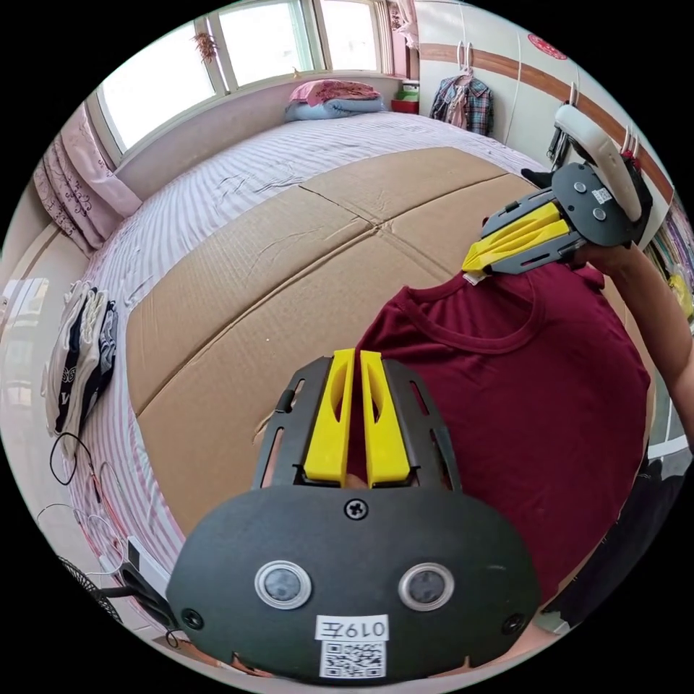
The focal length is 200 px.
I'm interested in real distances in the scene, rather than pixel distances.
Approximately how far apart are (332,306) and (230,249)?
0.941 feet

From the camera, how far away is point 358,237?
1.102 feet

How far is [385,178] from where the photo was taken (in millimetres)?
421

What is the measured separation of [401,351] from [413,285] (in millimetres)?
114

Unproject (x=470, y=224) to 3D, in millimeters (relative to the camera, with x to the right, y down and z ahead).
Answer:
(256, -271, 337)

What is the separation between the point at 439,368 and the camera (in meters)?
0.234

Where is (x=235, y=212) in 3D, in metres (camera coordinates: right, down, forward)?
(-0.349, -0.425, 0.477)

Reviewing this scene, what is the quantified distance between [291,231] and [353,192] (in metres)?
0.191

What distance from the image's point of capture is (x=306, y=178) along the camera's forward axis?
513mm

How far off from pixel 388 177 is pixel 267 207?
0.328 m

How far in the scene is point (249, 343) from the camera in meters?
0.278

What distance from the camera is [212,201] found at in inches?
21.48

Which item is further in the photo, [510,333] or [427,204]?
[427,204]

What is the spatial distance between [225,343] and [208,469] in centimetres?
19.0

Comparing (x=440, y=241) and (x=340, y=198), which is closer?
(x=440, y=241)

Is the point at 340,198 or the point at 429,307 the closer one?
the point at 429,307

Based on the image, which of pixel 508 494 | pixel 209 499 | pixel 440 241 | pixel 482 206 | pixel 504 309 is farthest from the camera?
pixel 482 206

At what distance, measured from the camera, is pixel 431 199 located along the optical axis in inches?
14.81

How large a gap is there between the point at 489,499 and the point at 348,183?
0.681 meters

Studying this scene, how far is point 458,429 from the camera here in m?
0.205

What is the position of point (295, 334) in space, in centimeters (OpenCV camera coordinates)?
(-7.6, -2.5, 27.7)

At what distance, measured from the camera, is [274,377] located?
25.7 centimetres

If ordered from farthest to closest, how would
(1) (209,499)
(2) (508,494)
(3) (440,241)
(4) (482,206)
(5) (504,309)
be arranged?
(4) (482,206), (3) (440,241), (5) (504,309), (1) (209,499), (2) (508,494)
